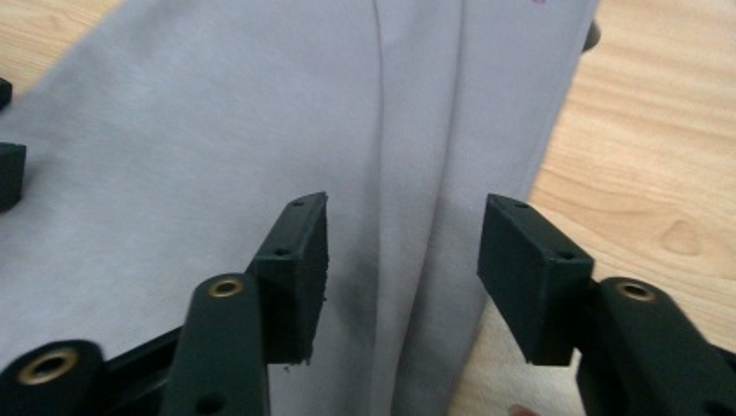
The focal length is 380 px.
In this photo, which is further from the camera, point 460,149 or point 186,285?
point 460,149

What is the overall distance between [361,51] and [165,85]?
3.54 inches

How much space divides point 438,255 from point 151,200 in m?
0.10

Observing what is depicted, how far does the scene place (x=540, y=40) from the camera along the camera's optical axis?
0.616ft

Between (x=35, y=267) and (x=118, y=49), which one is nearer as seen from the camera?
(x=35, y=267)

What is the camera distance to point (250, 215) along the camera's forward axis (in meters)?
0.13

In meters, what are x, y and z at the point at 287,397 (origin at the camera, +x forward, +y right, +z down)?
(0.086, -0.018, 0.044)

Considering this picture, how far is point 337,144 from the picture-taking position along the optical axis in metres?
0.14

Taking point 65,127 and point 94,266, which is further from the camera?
point 65,127

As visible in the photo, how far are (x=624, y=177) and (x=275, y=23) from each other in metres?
0.17

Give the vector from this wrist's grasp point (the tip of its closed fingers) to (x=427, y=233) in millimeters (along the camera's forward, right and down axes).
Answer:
(-4, 8, 1)

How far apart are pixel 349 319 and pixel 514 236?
0.05m

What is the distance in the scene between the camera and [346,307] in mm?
104

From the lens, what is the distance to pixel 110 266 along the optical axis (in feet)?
0.41

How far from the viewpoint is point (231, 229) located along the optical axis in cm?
13.1

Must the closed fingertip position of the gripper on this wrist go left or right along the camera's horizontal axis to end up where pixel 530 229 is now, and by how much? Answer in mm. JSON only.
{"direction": "right", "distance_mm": 24}

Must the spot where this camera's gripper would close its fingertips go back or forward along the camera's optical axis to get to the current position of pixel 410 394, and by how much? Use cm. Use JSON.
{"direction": "back", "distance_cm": 1.9}

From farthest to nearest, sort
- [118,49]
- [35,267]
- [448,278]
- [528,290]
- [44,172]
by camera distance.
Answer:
[118,49] > [44,172] > [35,267] > [448,278] > [528,290]

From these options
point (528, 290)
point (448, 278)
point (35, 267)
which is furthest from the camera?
point (35, 267)

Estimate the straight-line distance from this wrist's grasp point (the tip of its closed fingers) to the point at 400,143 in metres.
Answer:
0.04

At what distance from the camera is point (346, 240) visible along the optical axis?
0.369 feet

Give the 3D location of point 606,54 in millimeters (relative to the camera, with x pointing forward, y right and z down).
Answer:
(182, 116, -74)

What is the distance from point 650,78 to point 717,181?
5.8 centimetres

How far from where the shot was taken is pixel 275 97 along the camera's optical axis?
6.41 inches

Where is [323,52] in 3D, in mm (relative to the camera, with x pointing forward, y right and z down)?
(177, -21, -73)

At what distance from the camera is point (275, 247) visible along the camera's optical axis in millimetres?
71

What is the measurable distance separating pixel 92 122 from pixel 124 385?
0.451 ft
